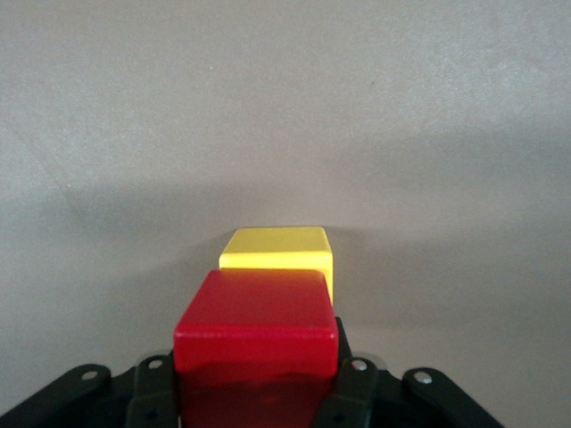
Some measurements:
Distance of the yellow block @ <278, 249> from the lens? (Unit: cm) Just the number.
16
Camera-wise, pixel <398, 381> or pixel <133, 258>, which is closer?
pixel <398, 381>
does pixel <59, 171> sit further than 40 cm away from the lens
no
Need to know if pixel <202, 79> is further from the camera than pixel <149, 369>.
yes
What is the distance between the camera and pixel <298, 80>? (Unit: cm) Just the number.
18
